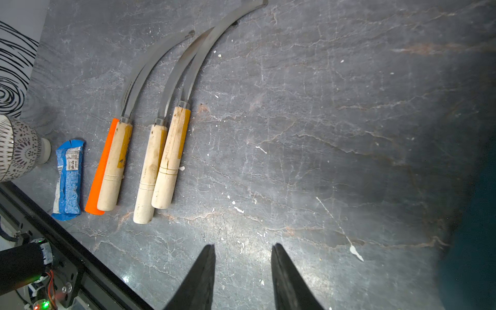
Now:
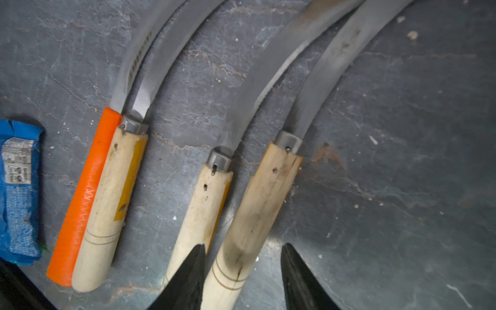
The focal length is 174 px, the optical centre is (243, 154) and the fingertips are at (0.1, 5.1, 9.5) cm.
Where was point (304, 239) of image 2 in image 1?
[200, 149]
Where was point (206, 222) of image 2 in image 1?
[154, 148]
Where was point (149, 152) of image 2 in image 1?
[133, 134]
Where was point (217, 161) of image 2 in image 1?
[157, 121]
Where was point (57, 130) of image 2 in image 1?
[92, 139]
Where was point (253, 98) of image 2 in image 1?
[168, 93]
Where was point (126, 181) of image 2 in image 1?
[122, 146]
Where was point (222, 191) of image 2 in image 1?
[160, 133]
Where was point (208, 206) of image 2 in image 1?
[154, 140]
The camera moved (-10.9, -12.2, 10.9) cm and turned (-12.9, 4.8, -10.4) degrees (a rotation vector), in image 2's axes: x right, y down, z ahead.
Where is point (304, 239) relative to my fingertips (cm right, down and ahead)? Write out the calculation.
Same point in image 1: (200, 149)
Lens distortion: small
With the camera's turn undone = (200, 149) rotated by (12.9, -4.8, 10.4) degrees = (188, 99)
Shift in y = 99 - 239 = -140 px
Pixels from centre = 99 - 154 = -55 px
Depth = (focal length * move down - pixels from centre * move ahead) / shift = (174 * (-12.2) - (-55) * 10.9) / (-140) = (-2122.8 - (-599.5)) / (-140) = -1523.3 / (-140) = 10.9 cm
Right of the camera ≈ 3.8 cm
Down from the camera ≈ 4.9 cm
Offset = (right, down, depth) - fingertips = (3.8, 4.9, 10.9) - (0.1, 5.1, 9.5) = (3.7, -0.2, 1.4) cm
Between the fingers? maybe
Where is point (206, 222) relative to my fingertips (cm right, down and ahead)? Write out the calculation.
Same point in image 1: (154, 148)
Lens distortion: small
With the camera's turn undone = (154, 148) rotated by (12.9, -4.8, 10.4) degrees = (137, 87)
Shift in y = 87 - 222 = -135 px
Pixels from centre = 87 - 154 = -67 px
Depth = (focal length * move down - pixels from centre * move ahead) / shift = (174 * (-12.2) - (-67) * 10.9) / (-135) = (-2122.8 - (-730.3)) / (-135) = -1392.5 / (-135) = 10.3 cm
Right of the camera ≈ -2.2 cm
Down from the camera ≈ 3.7 cm
Offset = (right, down, depth) - fingertips = (-2.2, 3.7, 10.3) - (0.1, 5.1, 9.5) = (-2.3, -1.4, 0.8) cm
Between the fingers? maybe
